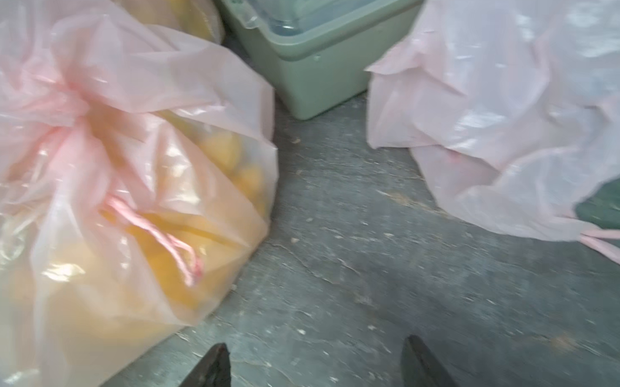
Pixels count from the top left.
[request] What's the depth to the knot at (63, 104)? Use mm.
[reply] 139 mm.
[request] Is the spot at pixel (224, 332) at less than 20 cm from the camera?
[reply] No.
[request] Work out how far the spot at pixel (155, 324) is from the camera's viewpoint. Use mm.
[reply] 187 mm.
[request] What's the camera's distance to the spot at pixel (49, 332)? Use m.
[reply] 0.151 m.
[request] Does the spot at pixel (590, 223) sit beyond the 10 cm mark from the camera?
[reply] Yes.
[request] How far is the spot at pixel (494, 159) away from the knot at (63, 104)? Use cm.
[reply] 27.0 cm.
